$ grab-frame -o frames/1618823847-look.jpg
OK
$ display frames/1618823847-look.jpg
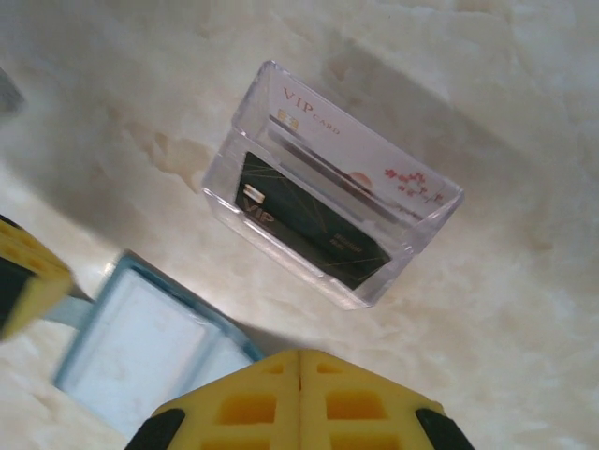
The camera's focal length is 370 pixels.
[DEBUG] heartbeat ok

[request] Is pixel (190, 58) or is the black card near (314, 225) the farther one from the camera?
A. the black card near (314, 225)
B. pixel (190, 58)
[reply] B.
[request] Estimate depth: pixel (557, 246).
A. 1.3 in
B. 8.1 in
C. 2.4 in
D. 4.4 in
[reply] B.
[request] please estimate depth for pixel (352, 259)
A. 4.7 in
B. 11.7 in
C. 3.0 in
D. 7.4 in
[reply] D.
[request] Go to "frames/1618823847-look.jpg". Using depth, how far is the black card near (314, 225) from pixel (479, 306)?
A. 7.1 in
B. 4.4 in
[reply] B.
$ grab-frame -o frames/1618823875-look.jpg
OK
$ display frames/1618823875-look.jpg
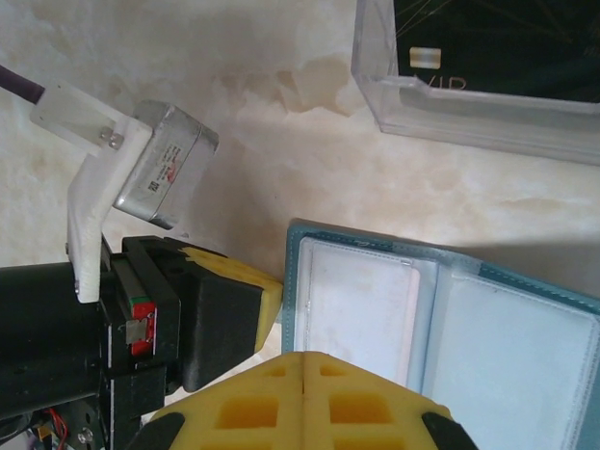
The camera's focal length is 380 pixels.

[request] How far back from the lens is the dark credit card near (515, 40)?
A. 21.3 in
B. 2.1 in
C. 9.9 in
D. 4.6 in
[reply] D.
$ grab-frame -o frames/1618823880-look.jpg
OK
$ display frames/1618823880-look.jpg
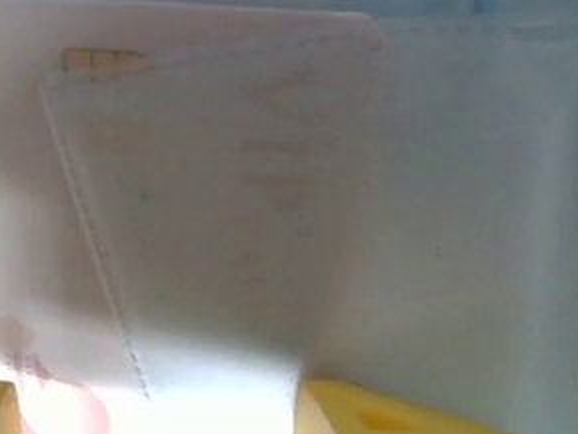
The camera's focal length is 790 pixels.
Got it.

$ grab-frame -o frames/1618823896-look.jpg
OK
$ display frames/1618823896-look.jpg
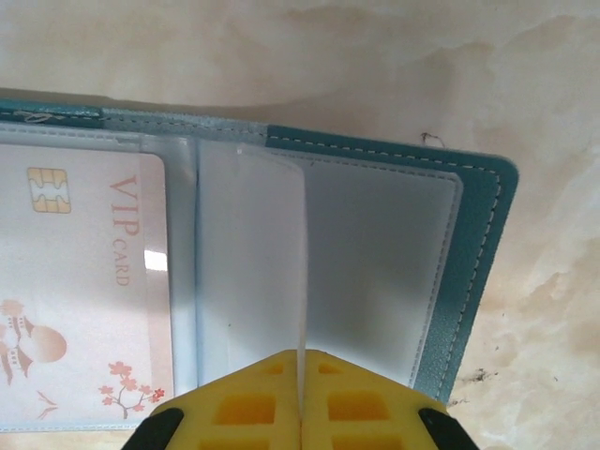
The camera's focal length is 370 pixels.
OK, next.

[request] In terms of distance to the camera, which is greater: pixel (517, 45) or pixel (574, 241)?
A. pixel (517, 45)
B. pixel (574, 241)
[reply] B.
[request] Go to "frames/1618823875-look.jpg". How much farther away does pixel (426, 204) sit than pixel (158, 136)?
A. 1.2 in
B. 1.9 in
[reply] B.
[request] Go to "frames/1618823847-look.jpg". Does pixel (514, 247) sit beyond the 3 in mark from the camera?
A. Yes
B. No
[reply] A.
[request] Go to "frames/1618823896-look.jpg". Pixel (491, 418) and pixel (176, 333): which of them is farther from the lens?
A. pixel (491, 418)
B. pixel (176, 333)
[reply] A.
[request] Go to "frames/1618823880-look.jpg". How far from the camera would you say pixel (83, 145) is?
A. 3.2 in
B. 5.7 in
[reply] A.
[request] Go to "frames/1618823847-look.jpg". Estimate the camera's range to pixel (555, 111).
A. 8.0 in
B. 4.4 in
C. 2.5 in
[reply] A.
